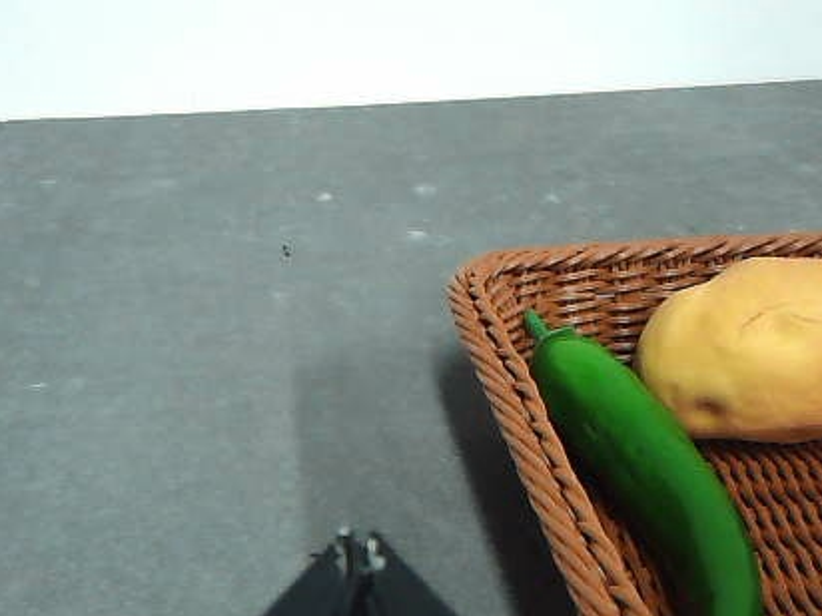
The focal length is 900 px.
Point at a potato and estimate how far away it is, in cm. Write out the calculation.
Position in the image: (775, 349)
Edge pixels: (774, 258), (774, 441)
Size in pixels = 441 - 258 = 183 px
Actual size ≈ 6.4 cm
Distance from the camera = focal length * actual size / size in pixels = 900 * 6.4 / 183 = 31.5 cm
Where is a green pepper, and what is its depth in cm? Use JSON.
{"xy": [619, 433], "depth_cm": 29.4}
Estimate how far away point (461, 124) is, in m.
0.700
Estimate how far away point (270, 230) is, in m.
0.533
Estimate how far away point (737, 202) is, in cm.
56.0
